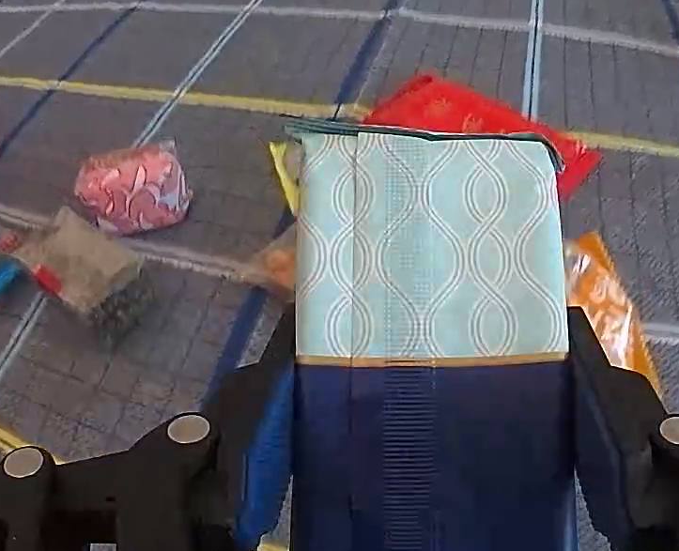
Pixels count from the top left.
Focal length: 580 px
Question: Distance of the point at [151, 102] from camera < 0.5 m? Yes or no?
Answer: Yes.

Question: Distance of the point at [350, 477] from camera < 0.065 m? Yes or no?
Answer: No.

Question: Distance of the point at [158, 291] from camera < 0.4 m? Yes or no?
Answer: Yes.

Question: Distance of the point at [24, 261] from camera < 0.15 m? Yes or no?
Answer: No.

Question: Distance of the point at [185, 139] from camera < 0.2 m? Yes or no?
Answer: No.

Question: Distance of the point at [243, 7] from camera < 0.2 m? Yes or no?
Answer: No.

